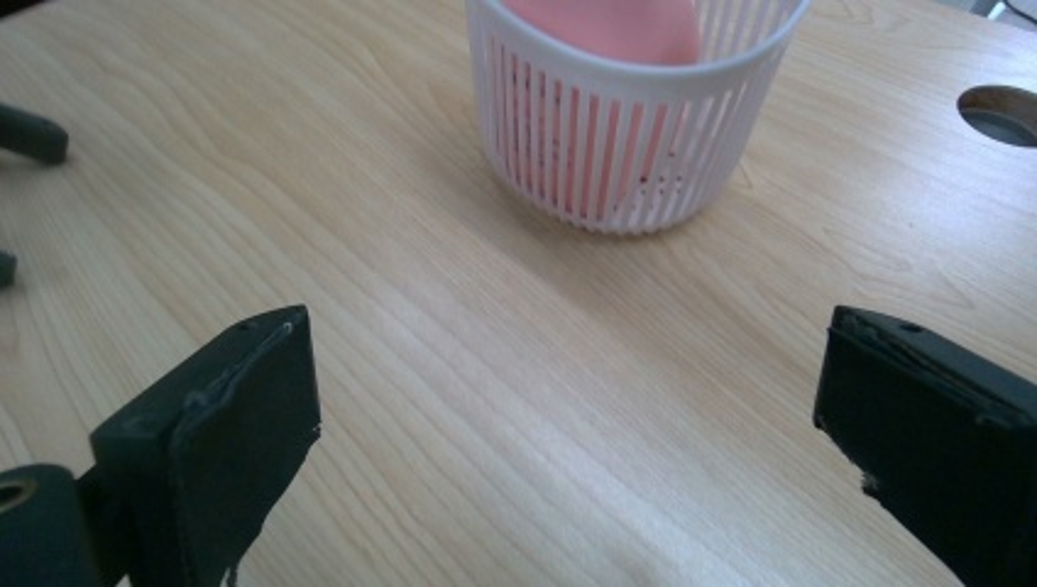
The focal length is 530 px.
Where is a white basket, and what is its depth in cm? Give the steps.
Location: (624, 174)
Edges: (480, 116), (756, 116)
Span in the image = 756 − 480 = 276 px
Actual span ≈ 11.1 cm
Depth = focal length × actual span ÷ span in the image = 530 × 11.1 ÷ 276 = 21.3 cm
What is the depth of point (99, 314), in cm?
23.3
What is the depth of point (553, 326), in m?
0.217
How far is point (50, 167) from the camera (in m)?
0.289
